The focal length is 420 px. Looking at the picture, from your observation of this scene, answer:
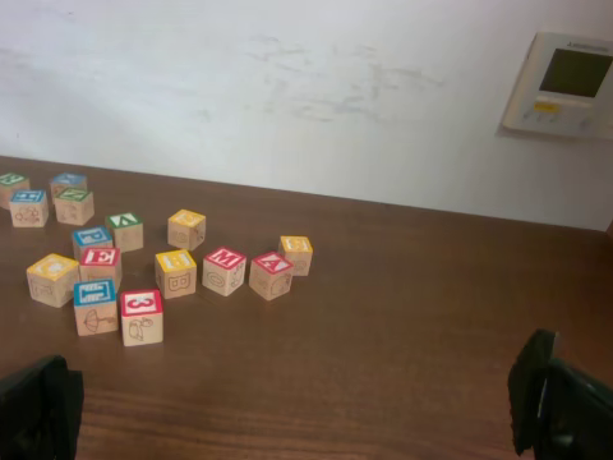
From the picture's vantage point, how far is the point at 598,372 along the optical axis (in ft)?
1.305

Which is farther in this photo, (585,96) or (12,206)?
(585,96)

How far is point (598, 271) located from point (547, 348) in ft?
1.960

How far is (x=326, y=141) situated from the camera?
0.602 m

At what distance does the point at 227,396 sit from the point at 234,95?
1.329ft

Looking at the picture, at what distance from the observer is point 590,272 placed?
57.4 cm

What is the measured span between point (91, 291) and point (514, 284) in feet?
1.512

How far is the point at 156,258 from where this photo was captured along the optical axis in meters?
0.371

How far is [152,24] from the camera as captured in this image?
0.507 meters

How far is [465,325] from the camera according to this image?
1.384 feet

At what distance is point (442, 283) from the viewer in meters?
0.485

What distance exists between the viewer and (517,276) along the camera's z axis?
1.739 ft

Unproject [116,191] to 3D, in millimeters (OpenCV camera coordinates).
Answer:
(-256, -53, 539)

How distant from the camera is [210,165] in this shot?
23.88 inches

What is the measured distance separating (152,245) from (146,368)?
173 mm

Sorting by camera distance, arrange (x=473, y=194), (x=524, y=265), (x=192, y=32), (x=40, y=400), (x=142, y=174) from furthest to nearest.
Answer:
1. (x=473, y=194)
2. (x=142, y=174)
3. (x=524, y=265)
4. (x=192, y=32)
5. (x=40, y=400)

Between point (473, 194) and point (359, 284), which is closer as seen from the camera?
point (359, 284)

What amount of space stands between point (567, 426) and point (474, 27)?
571 mm

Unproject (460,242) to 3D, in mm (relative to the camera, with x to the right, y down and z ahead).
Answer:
(209, 17, 585)

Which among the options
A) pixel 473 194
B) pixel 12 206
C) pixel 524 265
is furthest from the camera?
pixel 473 194

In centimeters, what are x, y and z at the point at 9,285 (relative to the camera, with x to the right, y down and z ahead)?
(-26.4, 4.9, 34.6)

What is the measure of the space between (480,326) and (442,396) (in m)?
0.117
